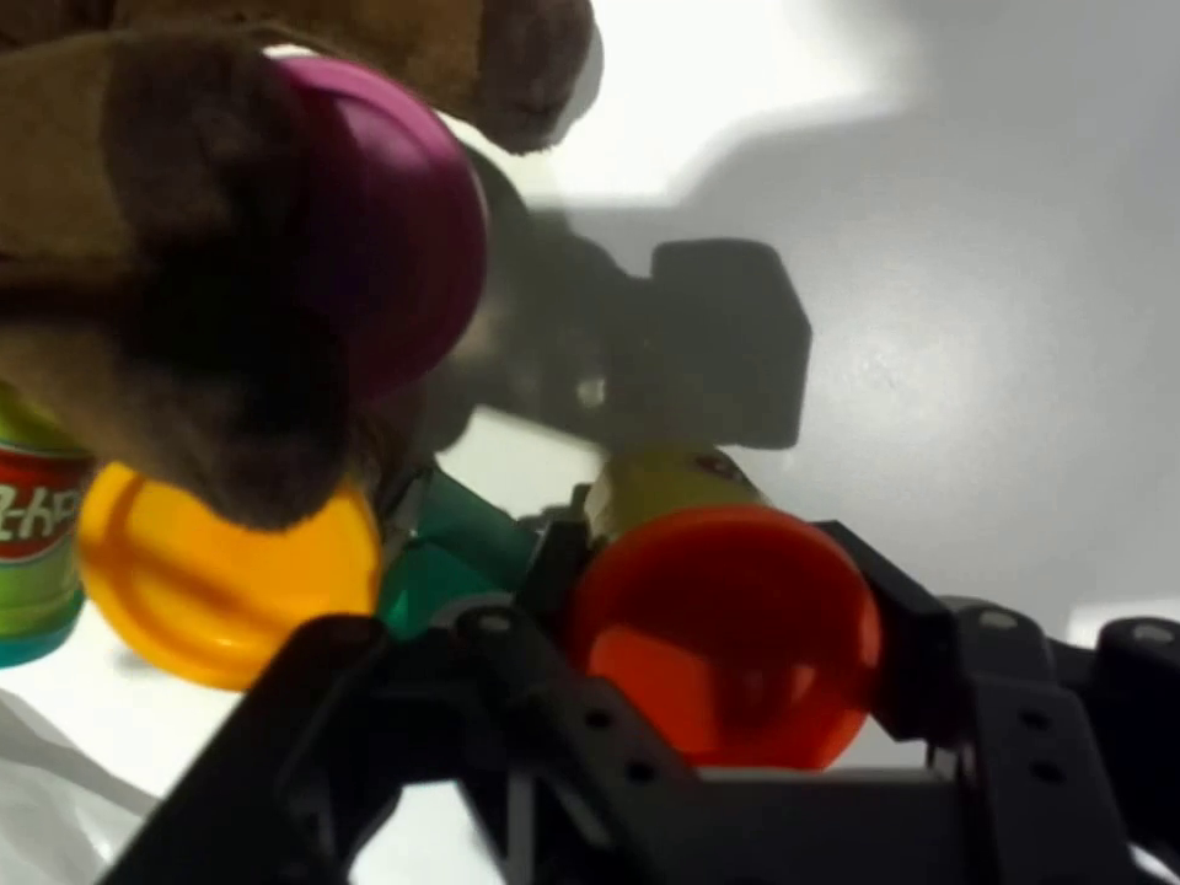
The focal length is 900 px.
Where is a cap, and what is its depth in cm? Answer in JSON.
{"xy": [207, 588], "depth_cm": 16.2}
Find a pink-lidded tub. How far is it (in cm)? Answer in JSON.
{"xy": [397, 213], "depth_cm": 14.0}
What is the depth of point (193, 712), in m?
0.234
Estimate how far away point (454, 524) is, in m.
0.194
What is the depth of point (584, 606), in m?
0.136
